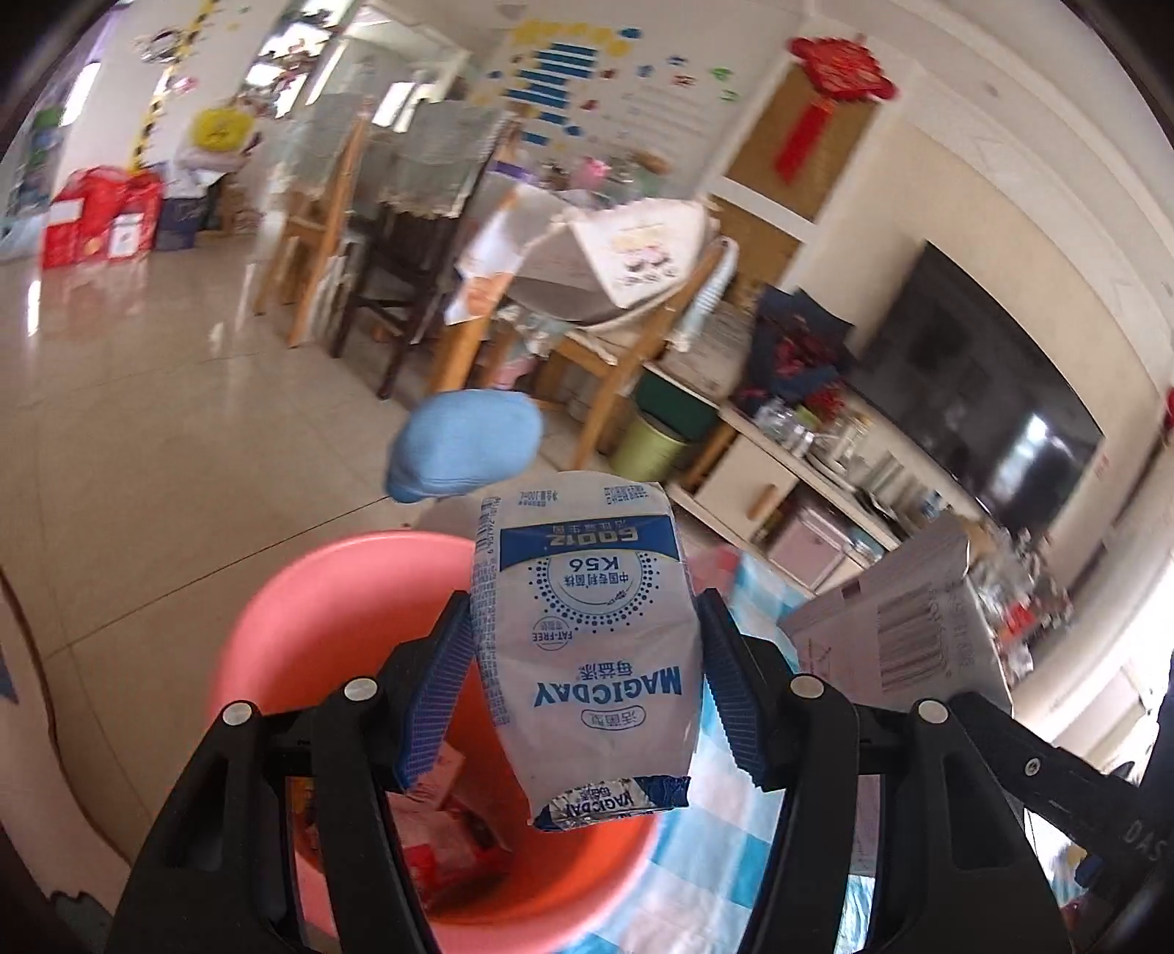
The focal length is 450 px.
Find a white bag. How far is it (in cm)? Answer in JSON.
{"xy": [902, 632], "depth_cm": 11.5}
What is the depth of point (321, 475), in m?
0.944
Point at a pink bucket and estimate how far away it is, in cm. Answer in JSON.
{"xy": [293, 609], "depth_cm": 18.3}
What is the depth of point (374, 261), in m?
1.232
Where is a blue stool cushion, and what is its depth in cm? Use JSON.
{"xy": [467, 452], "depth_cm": 50.7}
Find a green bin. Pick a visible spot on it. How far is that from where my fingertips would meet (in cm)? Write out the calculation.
Where the fingertips would meet: at (589, 603), depth ≈ 13.1 cm
Green bin: at (654, 445), depth ≈ 159.9 cm
Forward = object depth − fingertip depth = 159.9 − 13.1 = 146.8 cm
Right of the fingertips ≈ 22.8 cm
Down from the fingertips ≈ -18.1 cm
Total distance = √(forward² + right² + down²) = √(146.8² + 22.8² + (-18.1)²) = 149.7 cm
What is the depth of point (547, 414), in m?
1.837
